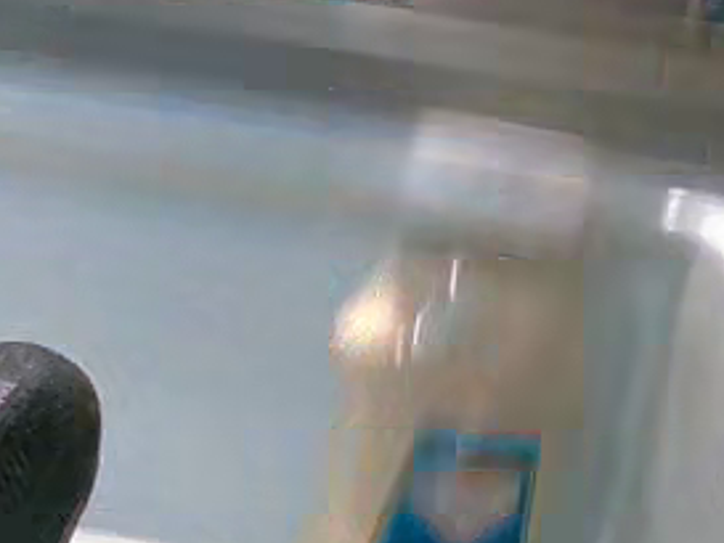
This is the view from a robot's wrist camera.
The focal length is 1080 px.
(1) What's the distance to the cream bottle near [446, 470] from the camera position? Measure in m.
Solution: Somewhere near 0.20 m.
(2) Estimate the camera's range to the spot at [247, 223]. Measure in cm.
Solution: I'd estimate 25 cm.
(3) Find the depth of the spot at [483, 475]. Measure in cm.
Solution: Estimated at 20 cm.
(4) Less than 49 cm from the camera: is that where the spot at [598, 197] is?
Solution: Yes
